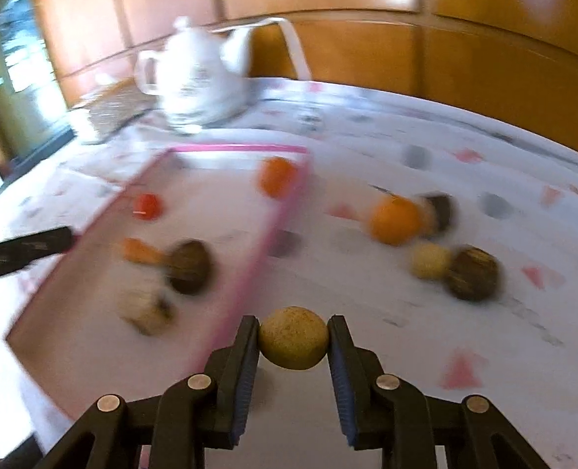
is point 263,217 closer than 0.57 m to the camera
Yes
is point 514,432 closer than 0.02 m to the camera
No
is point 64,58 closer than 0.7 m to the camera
No
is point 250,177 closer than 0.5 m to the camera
Yes
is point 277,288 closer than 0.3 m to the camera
Yes
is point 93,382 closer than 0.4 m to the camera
Yes
